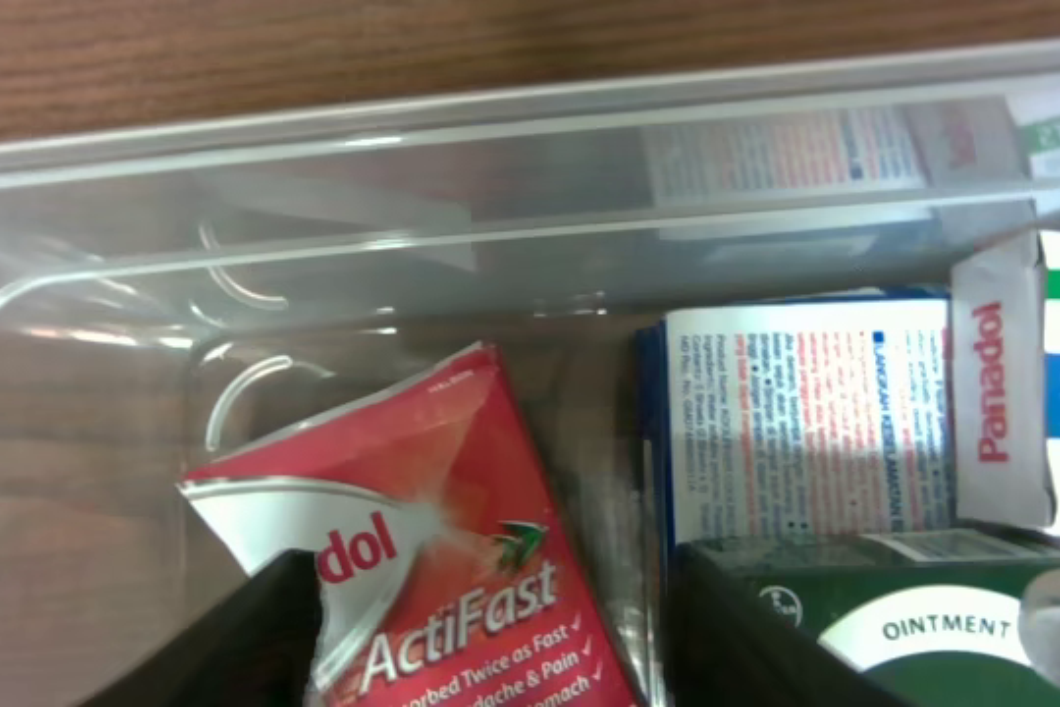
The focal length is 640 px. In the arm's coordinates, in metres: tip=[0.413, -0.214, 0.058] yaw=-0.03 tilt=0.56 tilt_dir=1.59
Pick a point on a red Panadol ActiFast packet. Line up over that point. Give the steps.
Red Panadol ActiFast packet: pixel (395, 484)
Spot straight below the gripper: (474, 550)
Offset right in the image ≈ -0.015 m
Offset up in the image ≈ 0.012 m
Image right, in the arm's axes = (cos(yaw), sin(yaw)) = (cos(-0.03), sin(-0.03)) = (1.000, -0.030)
Image up, in the arm's axes = (-sin(yaw), cos(yaw)) = (0.030, 1.000)
Move = offset right × image right + offset up × image up = -0.015 × (1.000, -0.030) + 0.012 × (0.030, 1.000) = (-0.015, 0.012) m
Goal = tip + move = (0.413, -0.214) + (-0.015, 0.012) = (0.398, -0.202) m
Length of the move = √((-0.015)² + 0.012²) = 0.019 m
Already lined up (within 0.02 m)? 0.019 < 0.02, so yes
